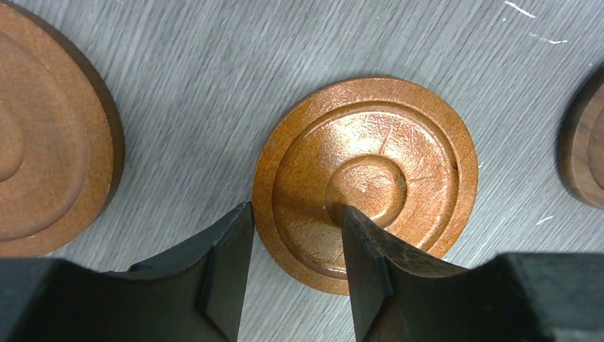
[request] depth from camera for the surface at [169, 128]
(in inches)
[reply] It's about 5 inches away.
[request] Determine whether the surface at [228, 293] or the surface at [278, 59] is closer to the camera.
[reply] Should be the surface at [228, 293].
[request] Which of these two is further from the camera: the surface at [237, 313], the surface at [429, 50]?
[reply] Looks like the surface at [429, 50].
[request] From the camera's point of view, which is nearer: the surface at [419, 266] or the surface at [503, 65]?
[reply] Closer: the surface at [419, 266]
